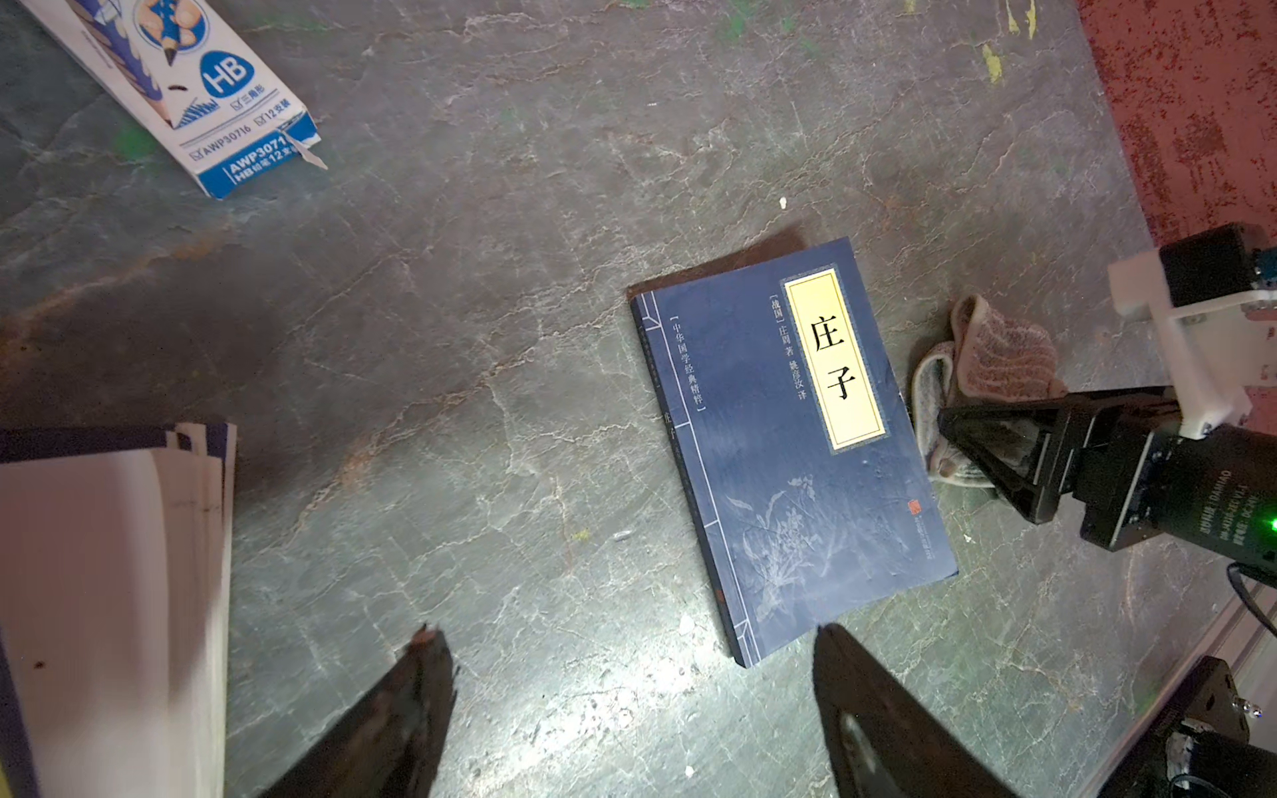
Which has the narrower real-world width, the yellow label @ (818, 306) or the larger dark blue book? the yellow label
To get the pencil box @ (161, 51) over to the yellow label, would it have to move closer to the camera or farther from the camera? farther
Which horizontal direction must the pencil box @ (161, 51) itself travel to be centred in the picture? right
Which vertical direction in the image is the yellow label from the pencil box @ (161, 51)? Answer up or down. down
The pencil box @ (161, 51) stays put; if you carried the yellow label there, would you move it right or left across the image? left
